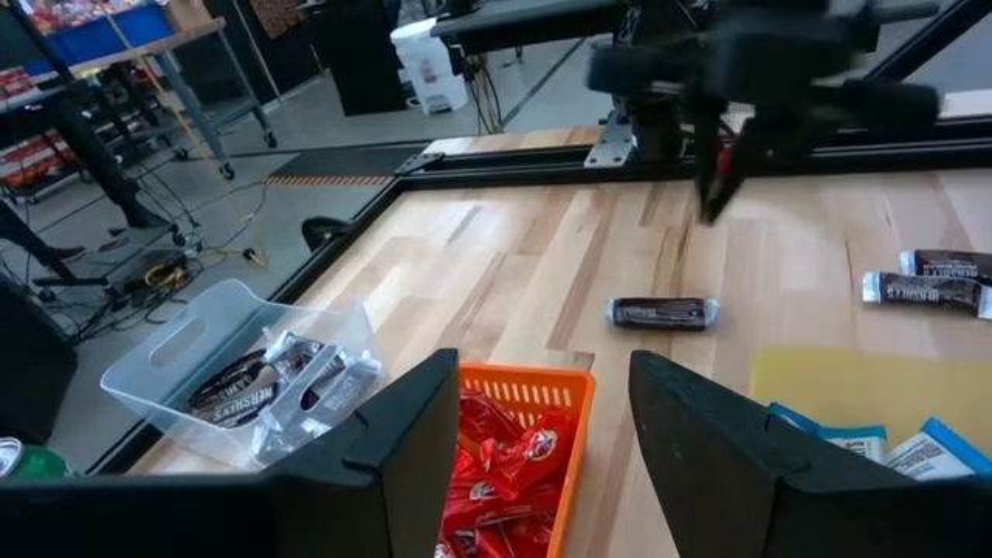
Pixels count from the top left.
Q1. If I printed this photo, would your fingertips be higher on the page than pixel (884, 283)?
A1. no

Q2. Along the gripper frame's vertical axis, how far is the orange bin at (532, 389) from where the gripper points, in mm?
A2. down by 123 millimetres

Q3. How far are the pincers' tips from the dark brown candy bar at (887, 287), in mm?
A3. approx. 372 millimetres

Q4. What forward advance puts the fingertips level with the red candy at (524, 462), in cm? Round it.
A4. approx. 13 centimetres

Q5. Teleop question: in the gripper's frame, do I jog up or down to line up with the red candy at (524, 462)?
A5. down

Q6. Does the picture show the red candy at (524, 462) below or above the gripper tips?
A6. below

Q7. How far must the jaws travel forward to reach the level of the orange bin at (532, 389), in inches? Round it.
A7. approx. 7 inches

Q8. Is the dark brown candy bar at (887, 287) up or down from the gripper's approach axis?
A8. down

